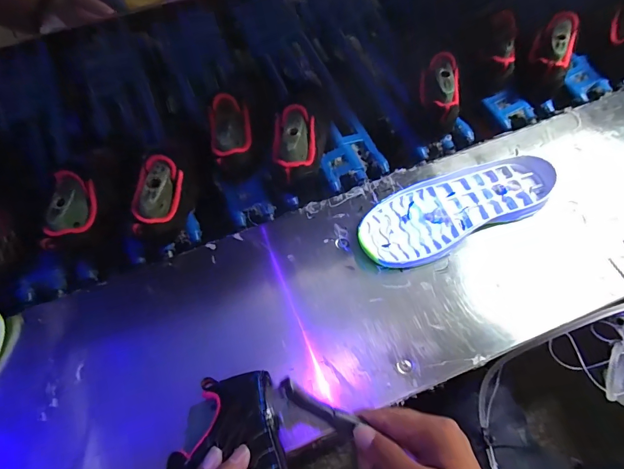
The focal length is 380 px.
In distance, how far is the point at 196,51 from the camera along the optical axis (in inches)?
24.83

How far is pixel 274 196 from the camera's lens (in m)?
0.513

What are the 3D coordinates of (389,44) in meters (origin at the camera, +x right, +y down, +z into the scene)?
(0.136, -0.334, 0.682)

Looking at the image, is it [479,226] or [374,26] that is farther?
[374,26]

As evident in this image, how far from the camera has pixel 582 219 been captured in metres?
0.465

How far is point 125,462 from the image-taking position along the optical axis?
0.370 meters

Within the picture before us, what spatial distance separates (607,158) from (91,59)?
0.793 m

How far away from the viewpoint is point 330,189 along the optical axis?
0.533 m

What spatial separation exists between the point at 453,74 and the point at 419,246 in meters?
0.244

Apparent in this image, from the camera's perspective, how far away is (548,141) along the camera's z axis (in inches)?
20.33

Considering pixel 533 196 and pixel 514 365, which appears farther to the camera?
pixel 514 365

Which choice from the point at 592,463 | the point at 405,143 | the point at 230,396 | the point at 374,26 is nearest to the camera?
the point at 230,396

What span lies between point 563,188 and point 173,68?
1.954 feet

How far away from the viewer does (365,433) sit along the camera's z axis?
1.014 ft

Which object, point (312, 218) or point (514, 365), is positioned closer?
point (312, 218)

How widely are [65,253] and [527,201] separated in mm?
574

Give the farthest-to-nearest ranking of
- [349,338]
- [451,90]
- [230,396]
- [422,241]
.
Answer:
[451,90]
[422,241]
[349,338]
[230,396]

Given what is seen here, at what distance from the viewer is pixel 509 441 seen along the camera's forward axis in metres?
0.466

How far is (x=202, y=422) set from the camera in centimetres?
31.3

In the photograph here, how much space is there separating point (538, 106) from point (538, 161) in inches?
6.62

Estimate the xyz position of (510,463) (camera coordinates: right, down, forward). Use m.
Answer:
(0.233, 0.270, 0.445)

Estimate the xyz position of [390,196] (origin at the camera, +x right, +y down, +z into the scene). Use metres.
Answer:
(0.095, -0.046, 0.467)

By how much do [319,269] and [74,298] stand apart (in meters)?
0.281
